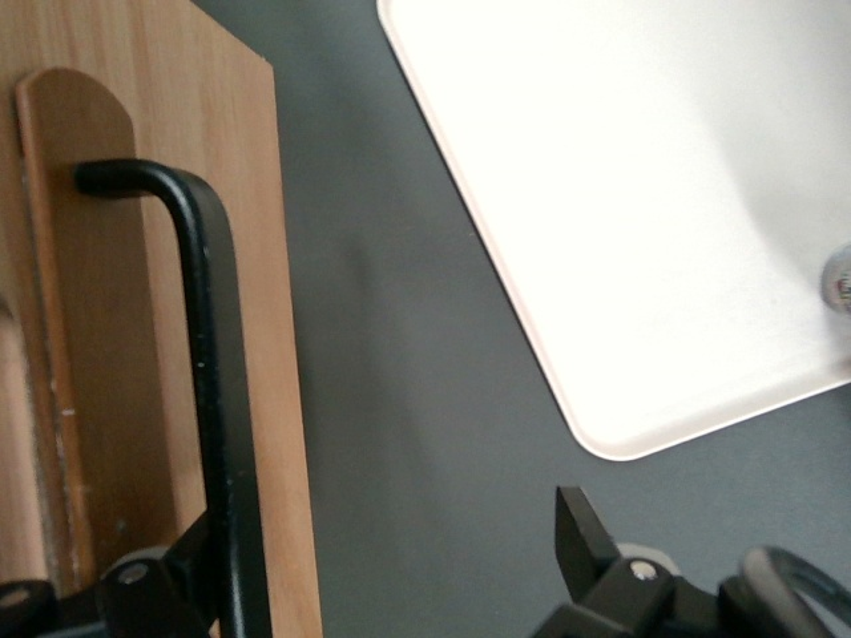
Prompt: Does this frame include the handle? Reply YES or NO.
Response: YES

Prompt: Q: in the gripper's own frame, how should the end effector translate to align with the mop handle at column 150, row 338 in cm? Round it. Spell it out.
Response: not in view

